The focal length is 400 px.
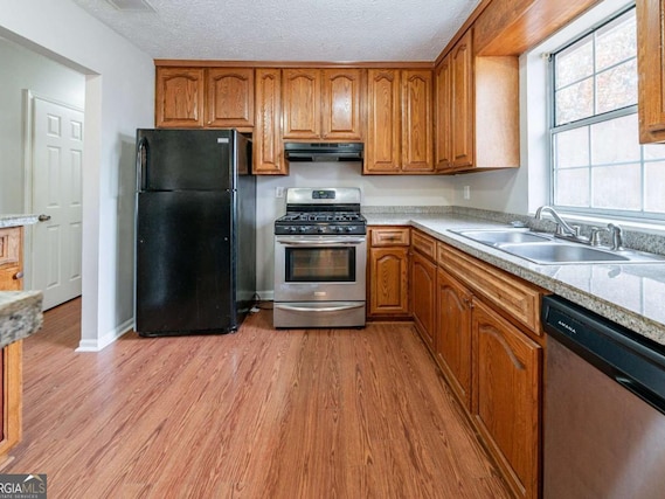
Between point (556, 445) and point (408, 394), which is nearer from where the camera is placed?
point (556, 445)

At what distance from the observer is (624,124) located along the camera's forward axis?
73.7 inches

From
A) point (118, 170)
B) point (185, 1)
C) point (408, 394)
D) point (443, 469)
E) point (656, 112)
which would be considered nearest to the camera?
point (656, 112)

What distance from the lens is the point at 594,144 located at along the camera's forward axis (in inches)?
82.5

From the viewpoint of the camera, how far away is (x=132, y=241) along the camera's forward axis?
11.0ft

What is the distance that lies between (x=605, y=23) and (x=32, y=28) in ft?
9.91

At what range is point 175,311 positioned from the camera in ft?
10.1

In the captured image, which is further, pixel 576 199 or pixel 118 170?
pixel 118 170

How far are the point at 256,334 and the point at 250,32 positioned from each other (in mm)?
2285

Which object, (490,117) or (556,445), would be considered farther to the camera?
(490,117)

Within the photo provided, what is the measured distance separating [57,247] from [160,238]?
1.70 m

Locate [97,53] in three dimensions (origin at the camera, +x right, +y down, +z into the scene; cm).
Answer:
(-162, -135, 281)

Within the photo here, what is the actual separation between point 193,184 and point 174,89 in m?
1.14

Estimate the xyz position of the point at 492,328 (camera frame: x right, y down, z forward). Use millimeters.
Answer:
(614, 304, 1507)

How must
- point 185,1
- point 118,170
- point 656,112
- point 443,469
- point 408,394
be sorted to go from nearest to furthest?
point 656,112 → point 443,469 → point 408,394 → point 185,1 → point 118,170

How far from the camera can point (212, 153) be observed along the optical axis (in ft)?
9.99

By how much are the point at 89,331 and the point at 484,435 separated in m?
2.65

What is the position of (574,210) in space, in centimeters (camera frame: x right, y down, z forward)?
(139, -22, 224)

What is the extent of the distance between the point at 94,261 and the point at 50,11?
61.1 inches

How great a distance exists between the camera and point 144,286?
10.0ft

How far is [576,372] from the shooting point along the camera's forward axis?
0.99m

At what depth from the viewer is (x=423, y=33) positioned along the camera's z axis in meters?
2.96

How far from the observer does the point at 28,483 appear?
142 centimetres
